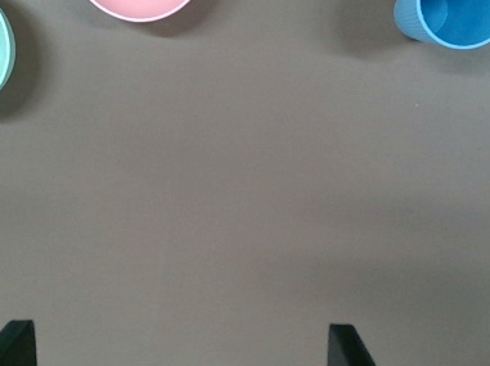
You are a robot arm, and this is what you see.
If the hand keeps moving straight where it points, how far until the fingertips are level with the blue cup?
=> 33.0 centimetres
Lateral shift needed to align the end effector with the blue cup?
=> right by 24.6 centimetres
